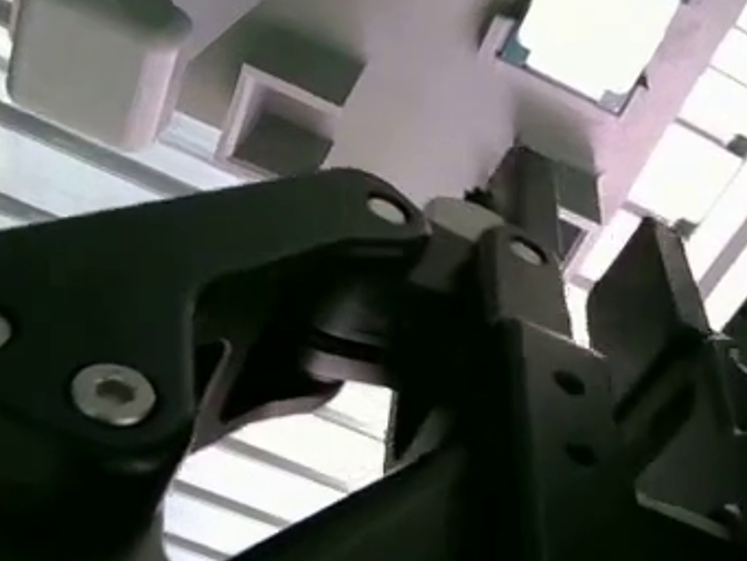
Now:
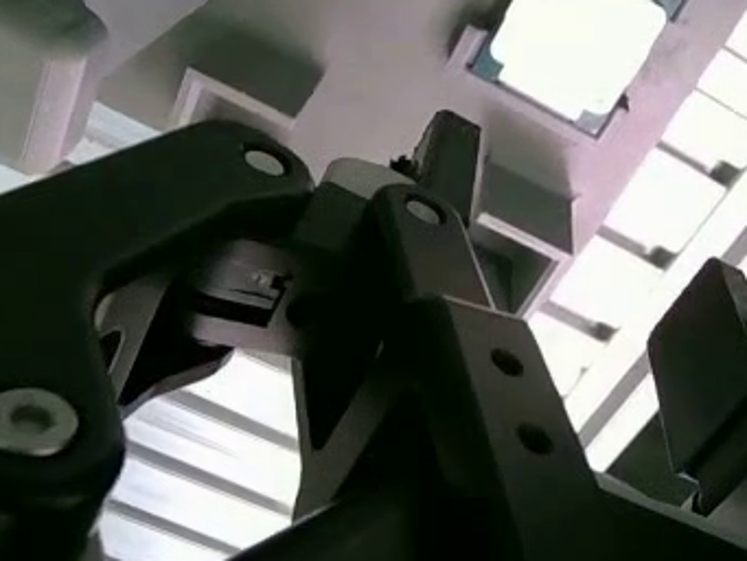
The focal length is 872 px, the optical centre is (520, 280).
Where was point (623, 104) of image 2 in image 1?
[642, 82]
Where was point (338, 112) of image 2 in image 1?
[380, 100]
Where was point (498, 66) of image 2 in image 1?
[525, 52]
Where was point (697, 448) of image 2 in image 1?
moved
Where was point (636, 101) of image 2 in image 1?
[654, 80]
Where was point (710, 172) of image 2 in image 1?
[727, 144]
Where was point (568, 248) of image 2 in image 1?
[597, 220]
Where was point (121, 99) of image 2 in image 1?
[178, 98]
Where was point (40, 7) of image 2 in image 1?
[139, 6]
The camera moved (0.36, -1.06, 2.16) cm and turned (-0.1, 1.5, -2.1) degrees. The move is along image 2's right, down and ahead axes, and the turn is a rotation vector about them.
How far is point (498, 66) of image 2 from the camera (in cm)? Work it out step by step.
In image 1: (525, 52)
Lens distortion: small
Without the rotation = (525, 52) rotated by (0.1, -1.5, 2.1) degrees = (511, 50)
Disparity in y = 50 − 66 = -16 px
Pixels from centre = 50 − 280 = -230 px
Depth = (focal length × move down − pixels from centre × move ahead) / disparity = (872 × (-1.06) − (-230) × 2.16) / (-16) = (-924.32 − (-496.8)) / (-16) = -427.52 / (-16) = 26.7 cm
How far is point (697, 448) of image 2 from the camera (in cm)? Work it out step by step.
In image 1: it moved, so can't triangulate
Depth by eye ≈ 13.5 cm
